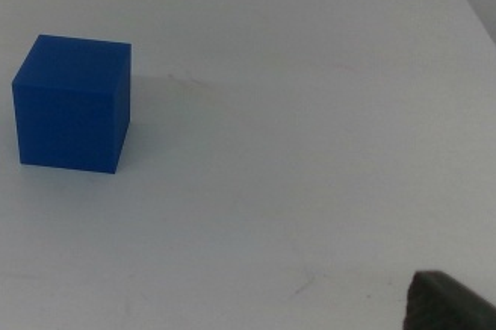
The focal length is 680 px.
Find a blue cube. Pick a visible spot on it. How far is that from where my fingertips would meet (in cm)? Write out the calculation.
Where the fingertips would meet: at (204, 312), depth ≈ 11.9 cm
Blue cube: at (73, 100), depth ≈ 34.2 cm
Ahead = object depth - fingertip depth = 34.2 - 11.9 = 22.3 cm
Right of the fingertips ≈ -5.3 cm
Down from the fingertips ≈ -4.6 cm
Distance = √(ahead² + right² + down²) = √(22.3² + (-5.3)² + (-4.6)²) = 23.4 cm
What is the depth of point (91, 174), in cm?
37.0
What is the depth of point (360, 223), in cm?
35.4
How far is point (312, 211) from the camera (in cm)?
35.9
